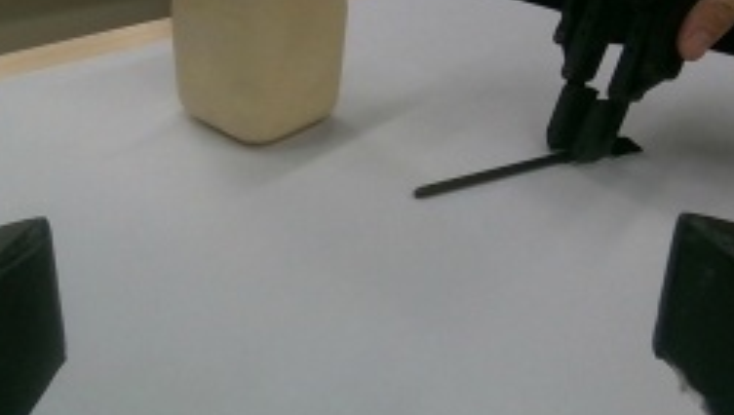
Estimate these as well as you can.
Relative to the camera, the spot at (598, 325) sits at a depth of 27.6cm.
The spot at (472, 363) lies at roughly 24.9cm from the camera.
Measured from the camera, the spot at (548, 387) is 24.4cm away.
The scene depth at the spot at (194, 337) is 24.2cm.
In terms of distance to the camera, between the spot at (551, 226) and the spot at (694, 77) the larger belongs to the spot at (694, 77).
